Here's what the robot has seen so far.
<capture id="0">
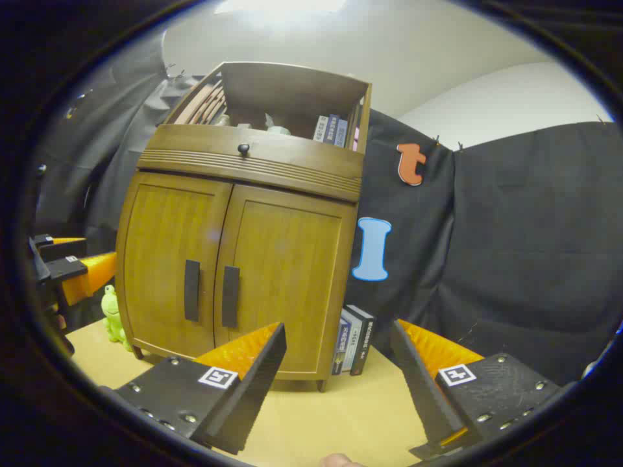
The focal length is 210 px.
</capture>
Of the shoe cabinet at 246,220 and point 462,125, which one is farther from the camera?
point 462,125
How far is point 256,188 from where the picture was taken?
roughly 419 millimeters
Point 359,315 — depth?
roughly 603 millimeters
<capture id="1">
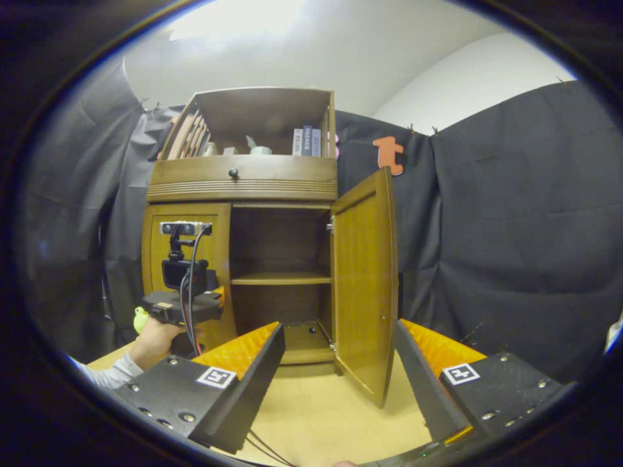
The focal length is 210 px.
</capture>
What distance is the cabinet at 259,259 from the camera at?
roughly 845 millimeters
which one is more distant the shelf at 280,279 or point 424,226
point 424,226
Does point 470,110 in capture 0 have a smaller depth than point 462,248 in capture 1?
no
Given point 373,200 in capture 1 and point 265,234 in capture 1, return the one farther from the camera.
point 265,234 in capture 1
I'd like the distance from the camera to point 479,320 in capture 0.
roughly 640 millimeters
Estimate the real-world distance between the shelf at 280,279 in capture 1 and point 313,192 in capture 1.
roughly 278 millimeters
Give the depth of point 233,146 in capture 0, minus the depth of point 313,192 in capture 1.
-135 millimeters
